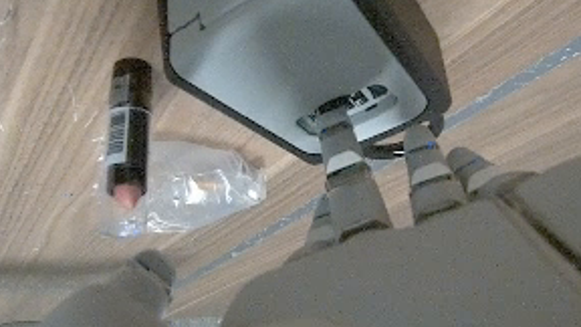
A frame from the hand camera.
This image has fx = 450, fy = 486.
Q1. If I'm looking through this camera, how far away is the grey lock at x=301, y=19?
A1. 14.7 cm or so.

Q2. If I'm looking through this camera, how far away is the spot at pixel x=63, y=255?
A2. 45.6 cm or so.

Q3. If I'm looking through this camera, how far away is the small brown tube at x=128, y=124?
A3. 20.1 cm or so.

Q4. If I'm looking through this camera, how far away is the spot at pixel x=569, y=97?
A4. 30.7 cm or so.

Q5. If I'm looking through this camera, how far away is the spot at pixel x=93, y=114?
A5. 25.2 cm or so.

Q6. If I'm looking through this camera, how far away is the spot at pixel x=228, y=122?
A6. 27.7 cm or so.

